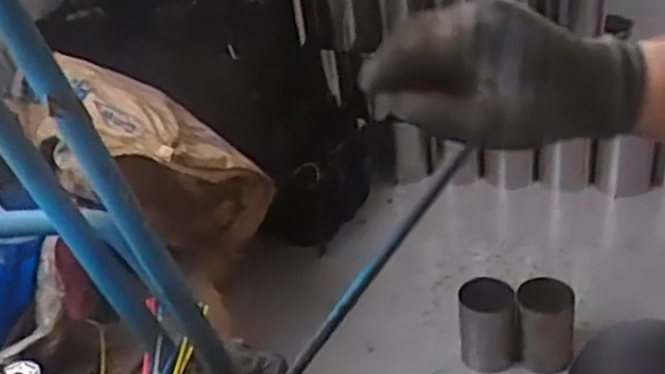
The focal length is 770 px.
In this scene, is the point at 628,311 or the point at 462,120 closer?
the point at 462,120

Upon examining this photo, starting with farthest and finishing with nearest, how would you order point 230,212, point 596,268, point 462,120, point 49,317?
point 596,268 > point 230,212 > point 49,317 > point 462,120

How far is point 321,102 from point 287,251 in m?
0.336

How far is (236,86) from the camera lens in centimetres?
155.1

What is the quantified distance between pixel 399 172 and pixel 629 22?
0.601 metres

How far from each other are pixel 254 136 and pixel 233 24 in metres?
0.240

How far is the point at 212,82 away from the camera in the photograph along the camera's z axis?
153.7cm

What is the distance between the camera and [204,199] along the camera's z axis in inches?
47.73

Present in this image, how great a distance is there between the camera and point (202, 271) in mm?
1335

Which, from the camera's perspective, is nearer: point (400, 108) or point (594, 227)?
point (400, 108)

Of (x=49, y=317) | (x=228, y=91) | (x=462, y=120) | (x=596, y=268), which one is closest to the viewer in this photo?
(x=462, y=120)

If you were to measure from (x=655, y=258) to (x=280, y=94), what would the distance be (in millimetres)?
800

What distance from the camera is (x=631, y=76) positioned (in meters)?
0.442

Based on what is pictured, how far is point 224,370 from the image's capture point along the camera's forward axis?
755 mm

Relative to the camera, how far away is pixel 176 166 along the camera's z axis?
44.01 inches

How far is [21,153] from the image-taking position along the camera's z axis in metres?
0.651

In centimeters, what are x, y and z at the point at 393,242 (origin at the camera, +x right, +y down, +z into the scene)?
(4.7, 4.3, 59.4)

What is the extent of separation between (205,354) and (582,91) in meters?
0.461

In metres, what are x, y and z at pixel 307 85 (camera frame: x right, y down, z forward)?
(-0.053, -0.215, 1.647)

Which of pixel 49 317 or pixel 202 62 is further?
pixel 202 62

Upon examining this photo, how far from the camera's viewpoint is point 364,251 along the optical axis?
5.394ft

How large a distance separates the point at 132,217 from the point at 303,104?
1012mm

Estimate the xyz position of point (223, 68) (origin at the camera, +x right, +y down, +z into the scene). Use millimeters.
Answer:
(-212, -230, 1521)
